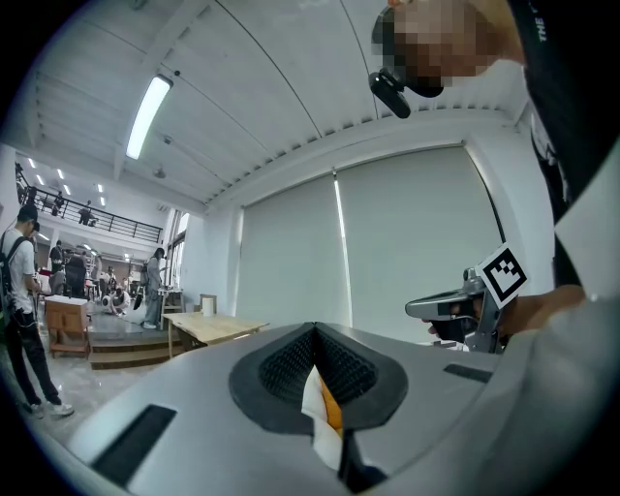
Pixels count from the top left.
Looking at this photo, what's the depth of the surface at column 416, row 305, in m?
About 0.210 m.
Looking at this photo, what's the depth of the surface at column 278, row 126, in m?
About 1.391 m.
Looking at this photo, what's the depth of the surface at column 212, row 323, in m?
About 1.357 m.
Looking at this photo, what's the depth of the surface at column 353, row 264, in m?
About 1.474 m.
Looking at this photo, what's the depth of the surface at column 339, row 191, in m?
About 1.703 m.
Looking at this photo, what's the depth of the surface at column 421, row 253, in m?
About 1.202 m.
